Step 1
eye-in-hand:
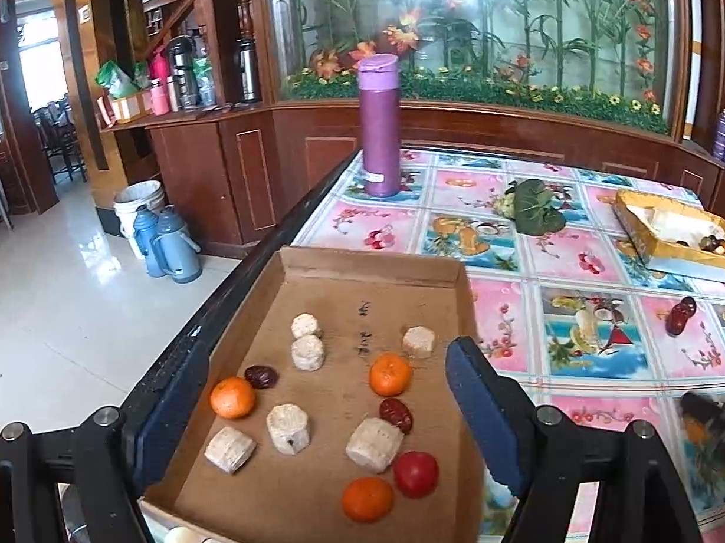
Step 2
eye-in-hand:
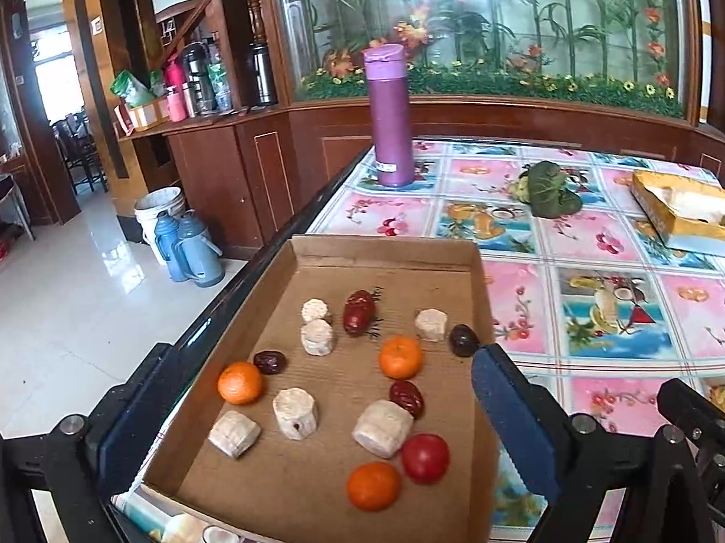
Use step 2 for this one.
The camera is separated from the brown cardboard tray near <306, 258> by 17in.
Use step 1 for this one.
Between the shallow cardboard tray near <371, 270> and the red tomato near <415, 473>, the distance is 9in.
